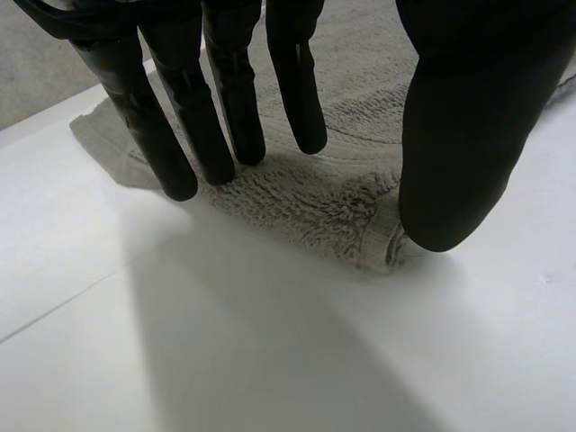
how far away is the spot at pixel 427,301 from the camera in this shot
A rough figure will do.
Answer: Estimated at 12 centimeters.
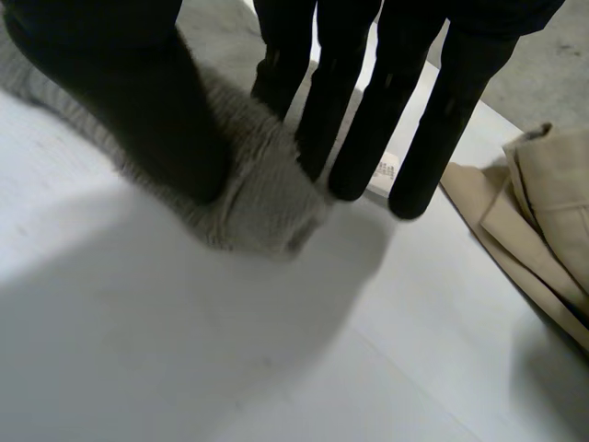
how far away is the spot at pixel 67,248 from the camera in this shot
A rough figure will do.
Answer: Estimated at 10 centimeters.
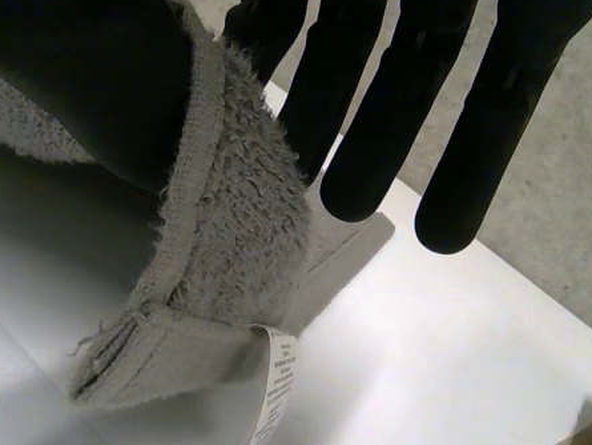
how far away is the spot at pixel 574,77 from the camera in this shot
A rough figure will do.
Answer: Estimated at 56 centimeters.
